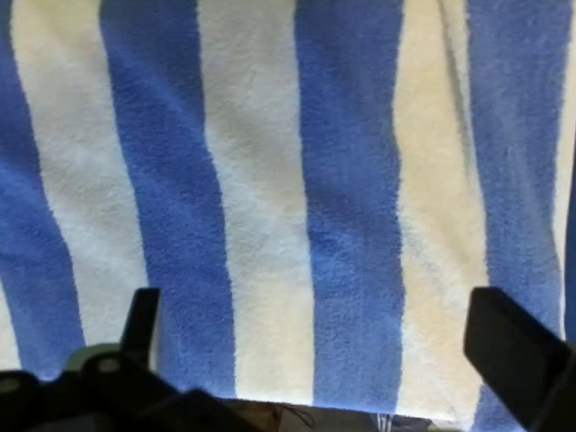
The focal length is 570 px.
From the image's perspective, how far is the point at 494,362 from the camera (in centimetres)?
15.3

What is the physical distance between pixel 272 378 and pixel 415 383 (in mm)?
118

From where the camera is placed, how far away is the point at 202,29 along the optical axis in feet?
1.271

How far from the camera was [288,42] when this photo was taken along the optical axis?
384 mm

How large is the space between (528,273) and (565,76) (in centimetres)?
14.1

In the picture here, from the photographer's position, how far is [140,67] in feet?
1.304

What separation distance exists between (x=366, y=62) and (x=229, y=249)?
0.169 m

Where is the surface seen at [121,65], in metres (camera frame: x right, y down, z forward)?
(-0.119, -0.108, 0.397)

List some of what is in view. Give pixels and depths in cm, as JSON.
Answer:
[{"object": "towel", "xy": [252, 186], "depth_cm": 42.1}]

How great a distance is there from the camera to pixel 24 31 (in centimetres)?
38.9

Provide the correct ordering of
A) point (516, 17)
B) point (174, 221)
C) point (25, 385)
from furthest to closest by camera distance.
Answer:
1. point (174, 221)
2. point (516, 17)
3. point (25, 385)

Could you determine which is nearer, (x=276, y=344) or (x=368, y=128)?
(x=368, y=128)

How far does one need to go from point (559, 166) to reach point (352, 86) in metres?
0.145

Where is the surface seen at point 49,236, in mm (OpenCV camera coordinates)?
(-197, 17, 450)

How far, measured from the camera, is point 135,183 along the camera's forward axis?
422mm

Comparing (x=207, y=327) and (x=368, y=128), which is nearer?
(x=368, y=128)

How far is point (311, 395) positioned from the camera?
492 millimetres

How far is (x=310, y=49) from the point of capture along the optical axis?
38.6 cm
